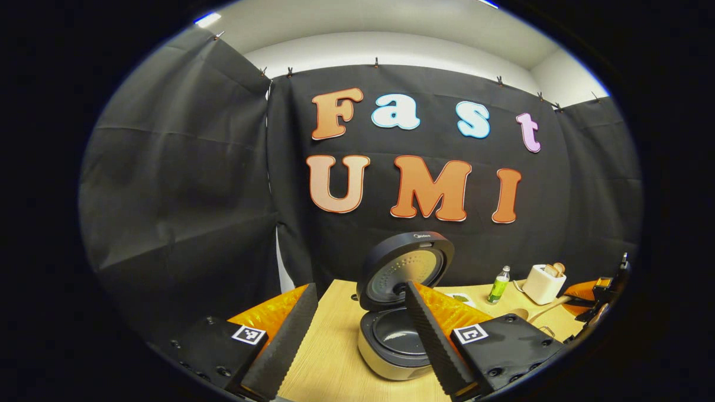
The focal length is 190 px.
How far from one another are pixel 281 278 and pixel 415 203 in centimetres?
95.1

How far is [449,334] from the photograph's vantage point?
0.208 feet

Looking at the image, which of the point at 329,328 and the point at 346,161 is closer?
the point at 329,328

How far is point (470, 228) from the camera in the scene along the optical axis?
0.80 metres

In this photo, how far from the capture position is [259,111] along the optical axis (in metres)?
0.88

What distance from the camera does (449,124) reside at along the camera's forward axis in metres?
0.78

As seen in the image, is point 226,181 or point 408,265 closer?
point 408,265

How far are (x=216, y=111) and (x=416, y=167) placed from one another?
951mm

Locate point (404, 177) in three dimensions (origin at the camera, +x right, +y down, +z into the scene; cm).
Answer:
(21.7, -12.2, 84.2)

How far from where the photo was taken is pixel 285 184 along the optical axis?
101.0 cm

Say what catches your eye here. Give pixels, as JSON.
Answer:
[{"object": "rice cooker", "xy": [393, 344]}, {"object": "toaster", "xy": [544, 282]}, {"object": "wooden table", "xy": [334, 368]}, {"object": "spoon", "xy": [526, 313]}]

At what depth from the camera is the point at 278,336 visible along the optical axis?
0.07m

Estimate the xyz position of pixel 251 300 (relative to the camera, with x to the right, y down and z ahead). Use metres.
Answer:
(-0.538, 0.565, 0.715)

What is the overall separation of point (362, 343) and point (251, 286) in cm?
68.3

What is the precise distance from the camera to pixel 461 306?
89 mm

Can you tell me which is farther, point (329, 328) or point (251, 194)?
point (251, 194)

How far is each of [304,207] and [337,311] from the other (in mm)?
659

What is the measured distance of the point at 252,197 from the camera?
33.68 inches
